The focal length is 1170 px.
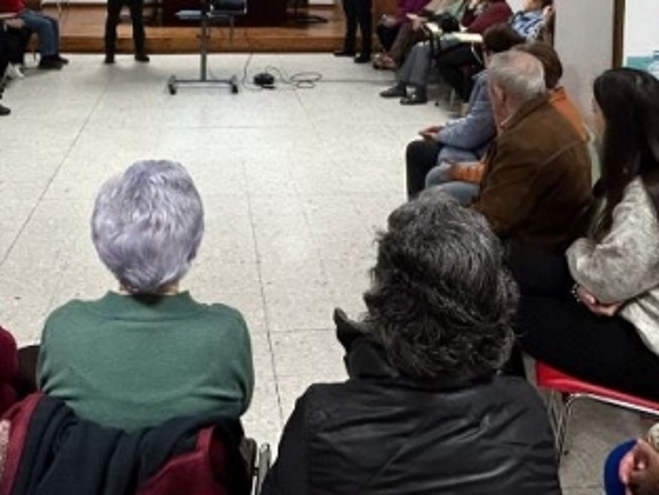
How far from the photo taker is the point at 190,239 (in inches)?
79.0

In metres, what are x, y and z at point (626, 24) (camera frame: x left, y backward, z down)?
(-0.95, -3.91, -0.72)

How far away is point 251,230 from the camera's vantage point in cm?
550

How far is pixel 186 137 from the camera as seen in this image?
25.8 feet

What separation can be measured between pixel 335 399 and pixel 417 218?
1.10 feet

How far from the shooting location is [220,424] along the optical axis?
180 centimetres

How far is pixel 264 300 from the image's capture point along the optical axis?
4471 mm

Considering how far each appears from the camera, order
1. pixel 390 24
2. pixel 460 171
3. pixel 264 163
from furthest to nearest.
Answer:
pixel 390 24 > pixel 264 163 > pixel 460 171

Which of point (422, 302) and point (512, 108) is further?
point (512, 108)

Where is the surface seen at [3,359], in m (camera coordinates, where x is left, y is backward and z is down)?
(0.59, -2.07, 0.20)

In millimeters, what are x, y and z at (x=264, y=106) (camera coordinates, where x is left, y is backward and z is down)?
(521, -9320, -1124)

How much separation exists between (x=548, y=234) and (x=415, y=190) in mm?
1828

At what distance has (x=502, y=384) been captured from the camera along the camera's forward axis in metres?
1.71

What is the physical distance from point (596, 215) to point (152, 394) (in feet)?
4.80

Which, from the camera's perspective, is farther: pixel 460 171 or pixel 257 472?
pixel 460 171

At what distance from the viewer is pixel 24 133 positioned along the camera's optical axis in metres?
7.74

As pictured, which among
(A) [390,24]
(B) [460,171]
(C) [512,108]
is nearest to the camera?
(C) [512,108]

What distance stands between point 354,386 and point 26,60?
1086 cm

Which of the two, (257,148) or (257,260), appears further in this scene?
(257,148)

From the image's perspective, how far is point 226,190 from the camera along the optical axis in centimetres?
631

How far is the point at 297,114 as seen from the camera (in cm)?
892

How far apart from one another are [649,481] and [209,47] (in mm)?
11658

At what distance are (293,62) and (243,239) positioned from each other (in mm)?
7172
